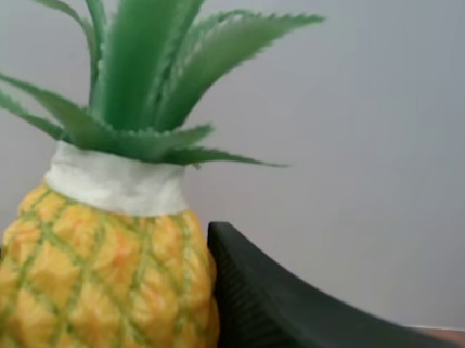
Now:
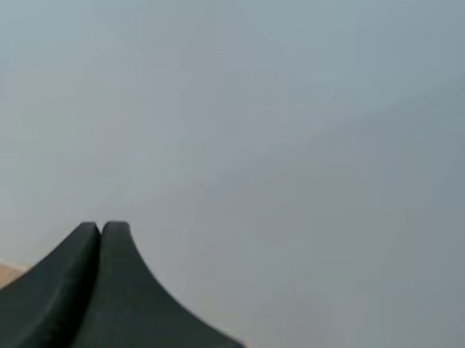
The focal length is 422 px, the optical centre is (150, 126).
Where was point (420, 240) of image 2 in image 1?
[210, 178]
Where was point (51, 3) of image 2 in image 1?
out of view
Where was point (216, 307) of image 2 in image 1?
hidden
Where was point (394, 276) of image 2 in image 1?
[206, 211]
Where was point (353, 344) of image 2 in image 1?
hidden
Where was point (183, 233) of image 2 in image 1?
hidden
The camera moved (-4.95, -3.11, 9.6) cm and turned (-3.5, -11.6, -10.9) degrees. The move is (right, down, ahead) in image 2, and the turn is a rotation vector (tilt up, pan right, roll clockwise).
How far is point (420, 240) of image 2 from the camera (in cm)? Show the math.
Same point in image 1: (210, 178)
Lens distortion: small
Without the rotation = (210, 178) rotated by (3.5, 11.6, 10.9) degrees = (291, 173)
Disparity in x = 291 - 420 = -129 px
Pixels from centre = 291 - 150 = 141 px
Depth = (focal length · move right - pixels from centre · move ahead) / disparity = (422 · (-4.95) - 141 · 9.6) / (-129) = (-2088.9 - 1353.6) / (-129) = -3442.5 / (-129) = 26.7 cm
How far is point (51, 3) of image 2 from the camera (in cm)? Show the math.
Same point in image 1: out of view, so can't triangulate
Depth by eye ≈ 28.0 cm
